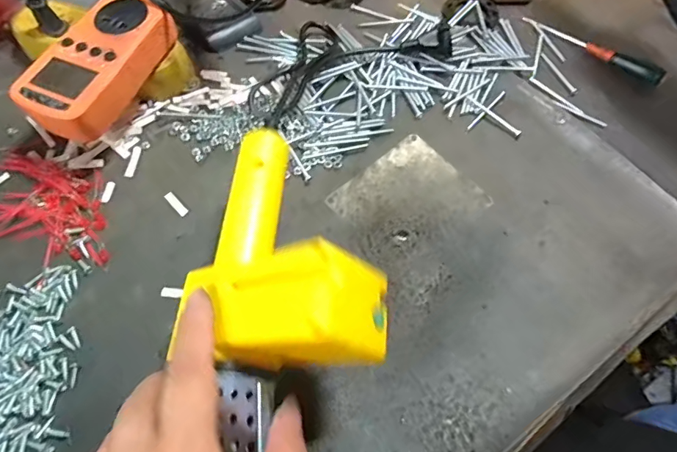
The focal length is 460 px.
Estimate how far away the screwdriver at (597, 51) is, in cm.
45.1
